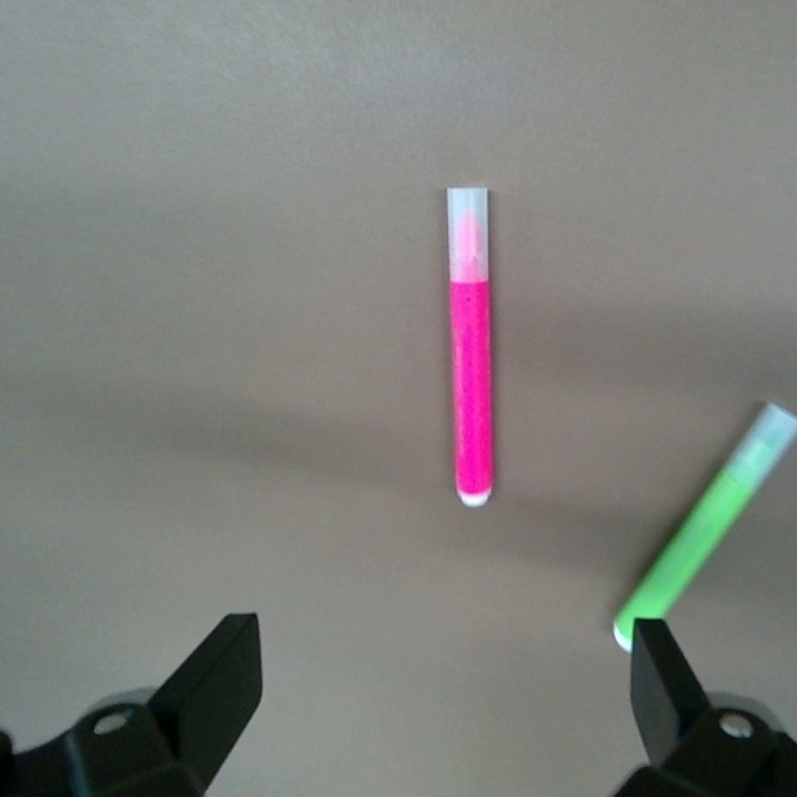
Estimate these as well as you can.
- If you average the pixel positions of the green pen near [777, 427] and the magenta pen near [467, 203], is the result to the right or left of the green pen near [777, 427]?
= left
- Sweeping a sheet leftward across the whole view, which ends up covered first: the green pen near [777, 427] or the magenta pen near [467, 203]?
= the green pen
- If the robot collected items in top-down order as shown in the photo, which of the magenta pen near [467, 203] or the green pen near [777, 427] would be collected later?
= the green pen
